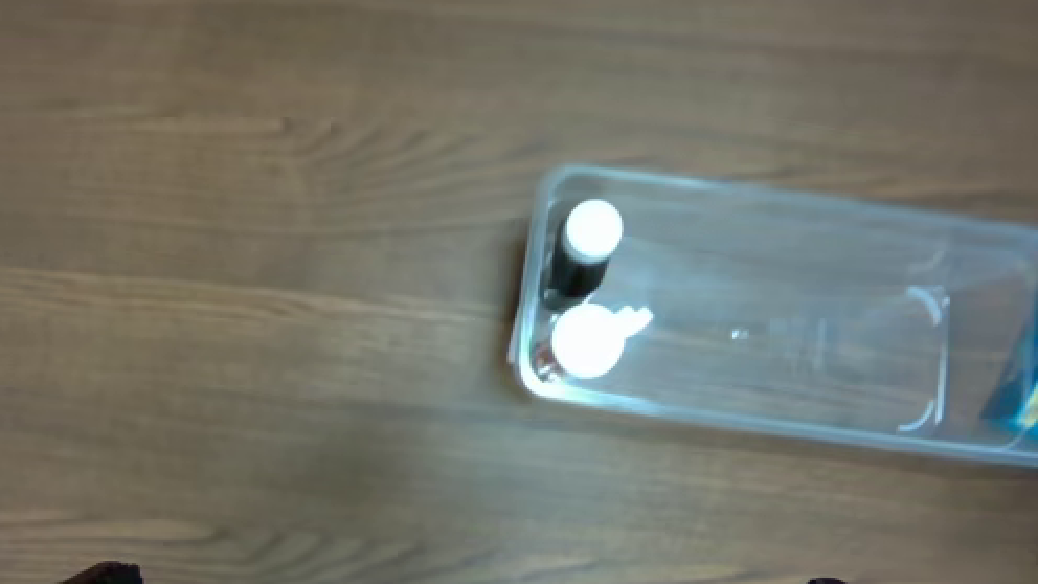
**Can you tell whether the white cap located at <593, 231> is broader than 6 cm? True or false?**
false

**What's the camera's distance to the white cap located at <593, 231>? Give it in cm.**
35.8 cm

